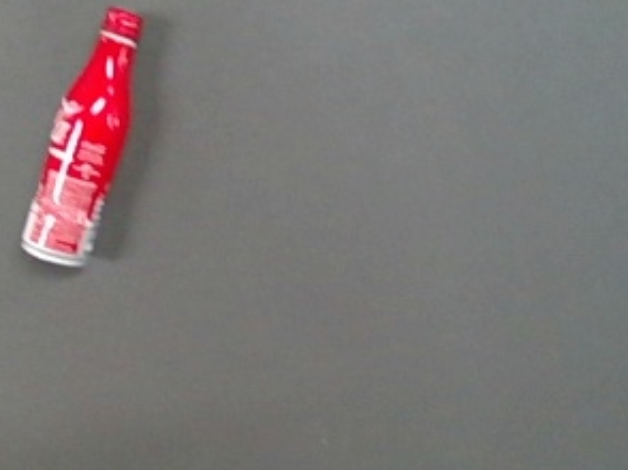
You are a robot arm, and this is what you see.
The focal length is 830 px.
> Tell me if the bottle located at x=86, y=137 would slide into a 3.6 inches opening without touching the sides.
yes
> Before I go further, how long is the bottle located at x=86, y=137, in inches?
7 inches
> please estimate depth for the bottle located at x=86, y=137
(in inches)
23 inches
